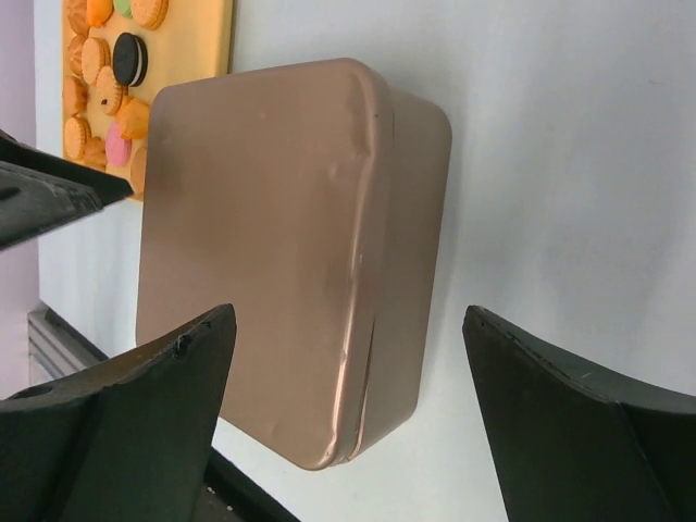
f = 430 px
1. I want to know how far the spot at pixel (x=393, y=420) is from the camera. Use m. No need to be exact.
0.22
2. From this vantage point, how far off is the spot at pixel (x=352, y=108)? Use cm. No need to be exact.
16
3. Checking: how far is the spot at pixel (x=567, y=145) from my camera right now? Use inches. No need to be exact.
7
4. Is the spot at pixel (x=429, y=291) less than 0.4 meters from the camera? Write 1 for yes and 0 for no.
1
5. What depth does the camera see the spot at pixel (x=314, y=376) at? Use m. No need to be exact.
0.18
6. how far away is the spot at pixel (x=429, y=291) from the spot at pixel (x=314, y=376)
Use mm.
74
